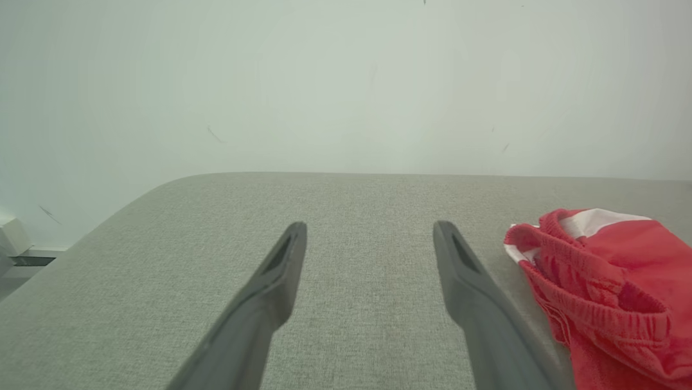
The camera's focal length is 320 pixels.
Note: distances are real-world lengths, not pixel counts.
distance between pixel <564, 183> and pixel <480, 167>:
21.5 cm.
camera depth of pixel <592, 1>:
51.9 cm.
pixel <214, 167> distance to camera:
69.3 cm.
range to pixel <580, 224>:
25.5 cm.
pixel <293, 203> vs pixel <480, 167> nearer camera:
Pixel <293, 203>.
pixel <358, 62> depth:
59.4 cm.
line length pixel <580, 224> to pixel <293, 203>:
30.7 cm.
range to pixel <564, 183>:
44.7 cm.
